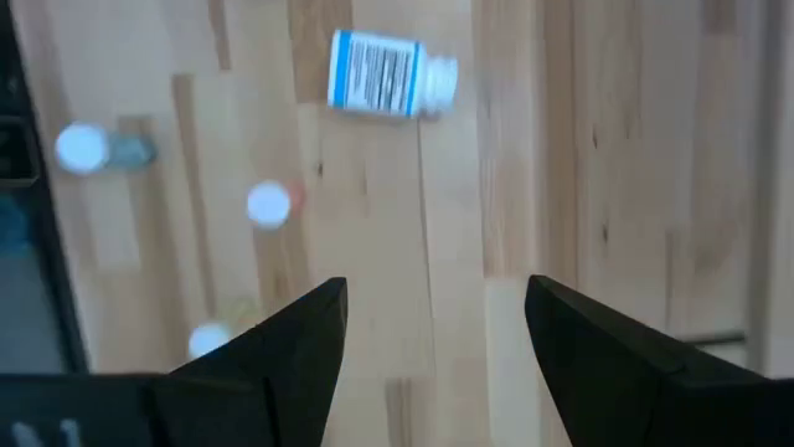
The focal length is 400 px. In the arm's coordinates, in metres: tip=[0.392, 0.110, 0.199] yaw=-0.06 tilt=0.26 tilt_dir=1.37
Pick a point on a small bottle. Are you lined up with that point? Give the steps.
Small bottle: pixel (94, 149)
Spot straight below the gripper: (405, 222)
Error right in the image ≈ -0.184 m
Error up in the image ≈ 0.050 m
Image right, in the arm's axes = (cos(yaw), sin(yaw)) = (cos(-0.06), sin(-0.06)) = (0.998, -0.060)
Image up, in the arm's axes = (-sin(yaw), cos(yaw)) = (0.060, 0.998)
Move = error right × image right + error up × image up = -0.184 × (0.998, -0.060) + 0.050 × (0.060, 0.998) = (-0.181, 0.061) m
New position = tip + move = (0.392, 0.110) + (-0.181, 0.061) = (0.211, 0.171) m
Length of the move = √((-0.181)² + 0.061²) = 0.191 m
Lined up (within 0.02 m)? 0.191 ≥ 0.02, so no
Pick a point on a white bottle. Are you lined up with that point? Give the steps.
White bottle: pixel (392, 81)
Spot straight below the gripper: (405, 222)
Error right in the image ≈ -0.011 m
Error up in the image ≈ 0.096 m
Image right, in the arm's axes = (cos(yaw), sin(yaw)) = (cos(-0.06), sin(-0.06)) = (0.998, -0.060)
Image up, in the arm's axes = (-sin(yaw), cos(yaw)) = (0.060, 0.998)
Move = error right × image right + error up × image up = -0.011 × (0.998, -0.060) + 0.096 × (0.060, 0.998) = (-0.005, 0.096) m
New position = tip + move = (0.392, 0.110) + (-0.005, 0.096) = (0.387, 0.206) m
Length of the move = √((-0.005)² + 0.096²) = 0.096 m
Lined up (within 0.02 m)? 0.096 ≥ 0.02, so no
